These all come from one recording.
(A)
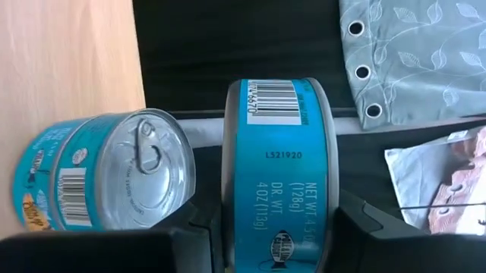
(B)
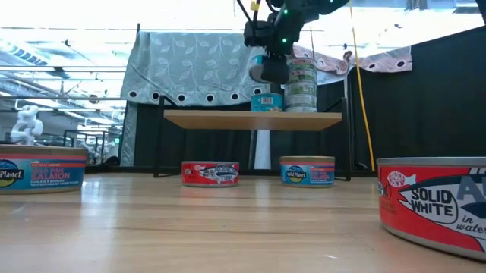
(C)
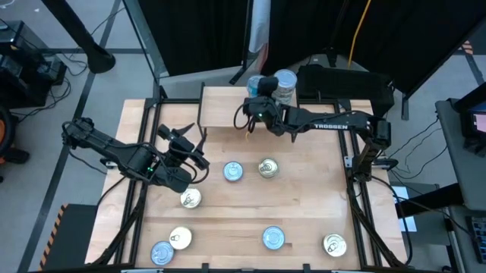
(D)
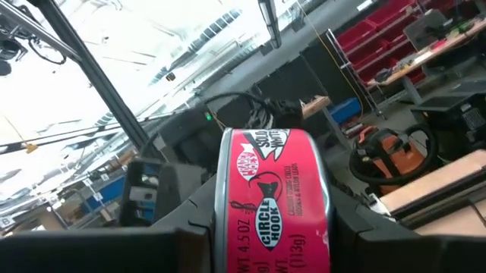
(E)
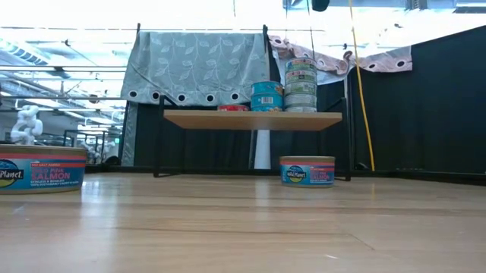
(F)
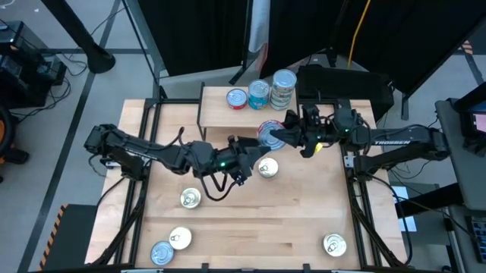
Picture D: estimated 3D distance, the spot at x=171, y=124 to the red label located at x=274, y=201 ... 0.231 meters
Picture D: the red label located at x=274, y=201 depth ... 0.071 meters
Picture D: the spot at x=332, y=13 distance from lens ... 3.846 meters
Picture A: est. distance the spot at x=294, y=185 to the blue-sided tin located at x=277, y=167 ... 0.007 meters
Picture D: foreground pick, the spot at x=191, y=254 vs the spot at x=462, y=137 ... the spot at x=191, y=254
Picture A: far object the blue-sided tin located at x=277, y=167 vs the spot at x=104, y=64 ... the spot at x=104, y=64
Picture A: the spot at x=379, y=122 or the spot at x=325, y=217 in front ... the spot at x=325, y=217
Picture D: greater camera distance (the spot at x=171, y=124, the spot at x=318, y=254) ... the spot at x=171, y=124
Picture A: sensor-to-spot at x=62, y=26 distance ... 0.159 meters
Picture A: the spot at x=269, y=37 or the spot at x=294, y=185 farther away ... the spot at x=269, y=37
